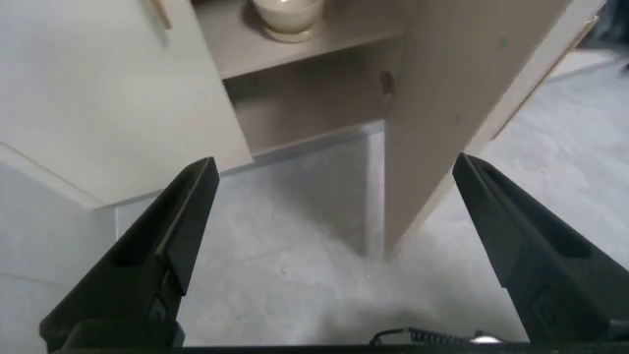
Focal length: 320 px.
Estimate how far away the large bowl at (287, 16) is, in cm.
54.9
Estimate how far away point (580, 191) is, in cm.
89.7
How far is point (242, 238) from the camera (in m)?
0.884
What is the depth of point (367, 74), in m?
0.923
